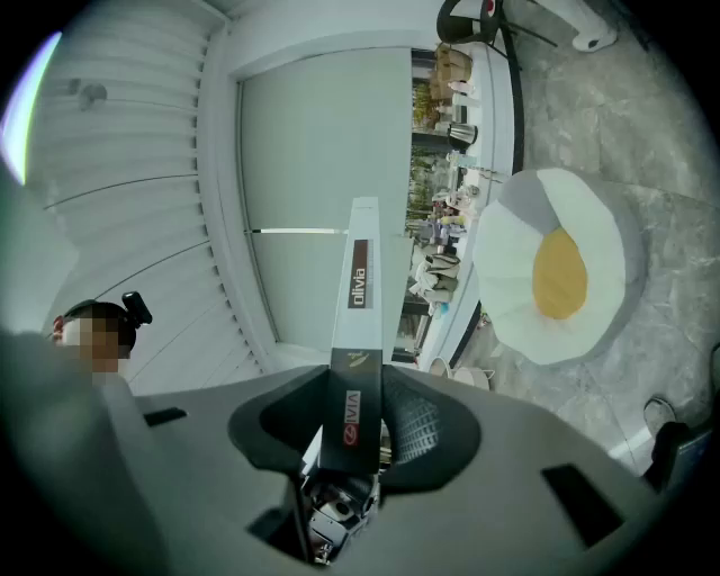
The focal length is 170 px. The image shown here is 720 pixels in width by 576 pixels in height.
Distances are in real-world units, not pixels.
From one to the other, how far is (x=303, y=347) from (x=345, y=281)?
277.7 cm

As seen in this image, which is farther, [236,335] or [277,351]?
[277,351]

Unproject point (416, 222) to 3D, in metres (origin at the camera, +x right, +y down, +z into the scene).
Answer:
(0.666, -0.714, 1.808)

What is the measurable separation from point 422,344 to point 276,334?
2.253 metres

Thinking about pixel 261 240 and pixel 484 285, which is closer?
pixel 484 285

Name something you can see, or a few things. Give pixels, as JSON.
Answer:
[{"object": "cushion", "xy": [563, 270]}]

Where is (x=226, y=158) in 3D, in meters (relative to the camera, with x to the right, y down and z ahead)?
(-1.408, -1.360, 1.284)

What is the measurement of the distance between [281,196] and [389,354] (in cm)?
233.7

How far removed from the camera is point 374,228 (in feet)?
0.516

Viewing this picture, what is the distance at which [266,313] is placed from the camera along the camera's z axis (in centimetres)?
233.9

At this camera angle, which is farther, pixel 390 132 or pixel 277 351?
pixel 277 351

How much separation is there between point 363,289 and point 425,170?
1967 mm

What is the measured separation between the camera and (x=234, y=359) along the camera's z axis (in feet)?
6.867

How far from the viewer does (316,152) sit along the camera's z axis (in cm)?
125.9

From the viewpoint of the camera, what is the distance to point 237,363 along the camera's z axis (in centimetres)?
214.2

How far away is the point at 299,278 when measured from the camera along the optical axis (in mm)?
1933

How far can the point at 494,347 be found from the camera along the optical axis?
1.201 m

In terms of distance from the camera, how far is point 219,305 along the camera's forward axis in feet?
6.074
